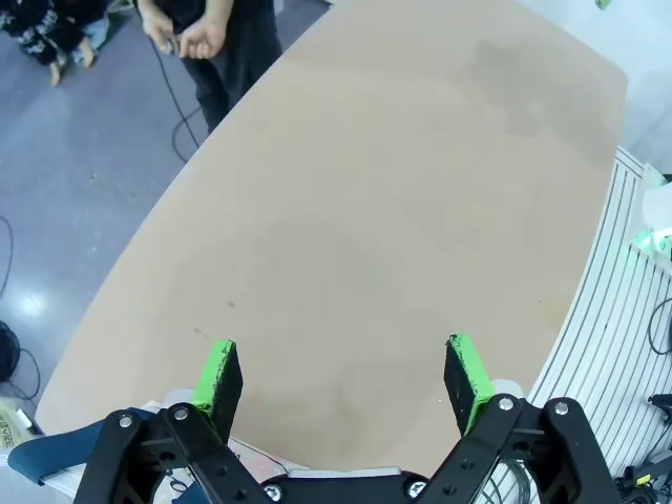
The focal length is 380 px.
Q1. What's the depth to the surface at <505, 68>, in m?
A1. 0.577 m.

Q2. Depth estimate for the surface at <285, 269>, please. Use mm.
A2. 499 mm.

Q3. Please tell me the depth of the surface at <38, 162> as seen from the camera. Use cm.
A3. 166.0 cm.

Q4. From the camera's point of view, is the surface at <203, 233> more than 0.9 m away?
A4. No.

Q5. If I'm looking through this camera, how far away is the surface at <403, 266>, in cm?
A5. 49.5 cm.

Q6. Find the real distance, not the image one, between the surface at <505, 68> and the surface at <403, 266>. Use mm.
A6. 416 mm.

